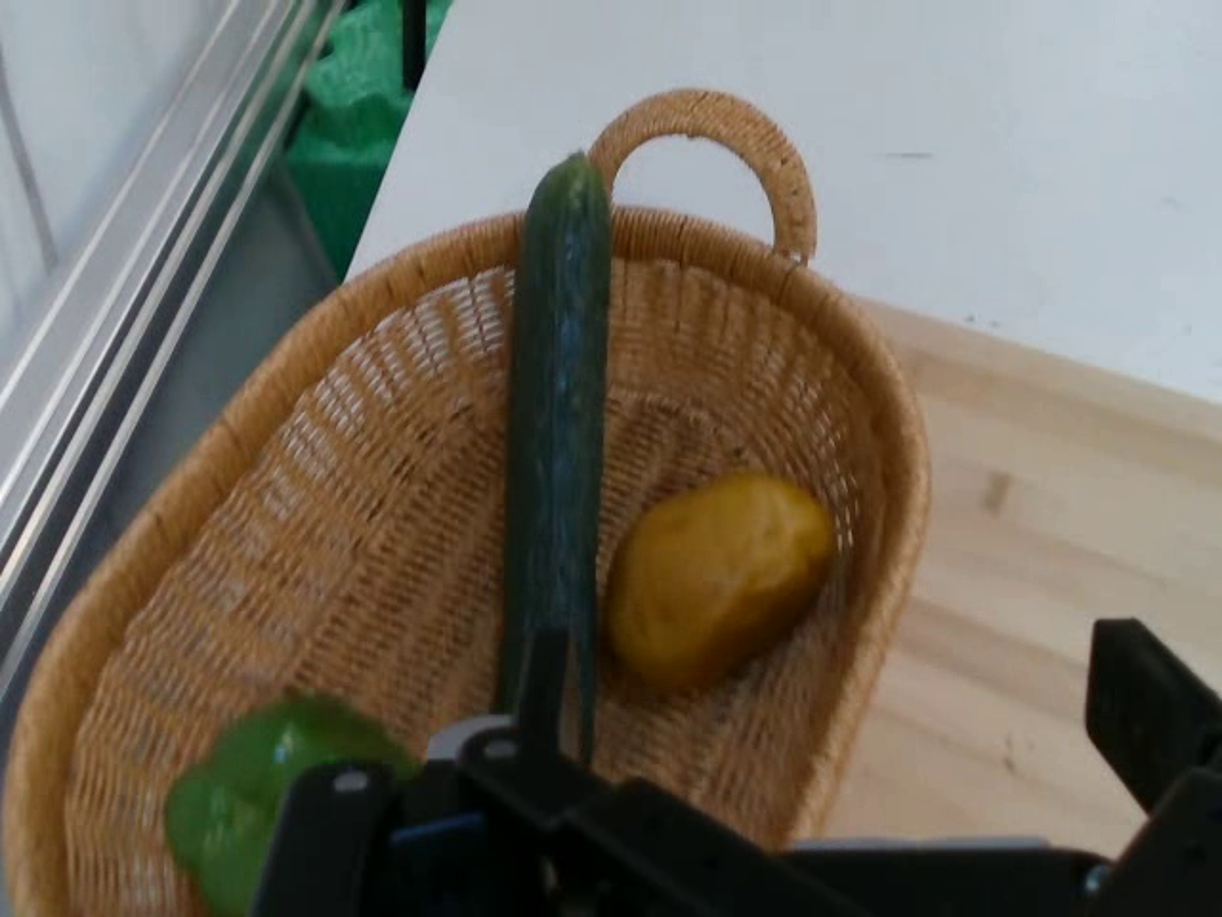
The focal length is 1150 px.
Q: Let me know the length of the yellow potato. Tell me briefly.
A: I'd guess 9.1 cm.
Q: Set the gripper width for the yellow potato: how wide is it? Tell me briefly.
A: roughly 6.4 cm
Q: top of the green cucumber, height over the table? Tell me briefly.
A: It reaches 11.3 cm.
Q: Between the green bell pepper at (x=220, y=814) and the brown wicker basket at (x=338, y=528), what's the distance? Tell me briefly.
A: 15.8 cm or so.
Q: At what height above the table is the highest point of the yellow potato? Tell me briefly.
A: Its top is 6.6 cm up.
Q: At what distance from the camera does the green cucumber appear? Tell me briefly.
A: Depth: 44.4 cm.
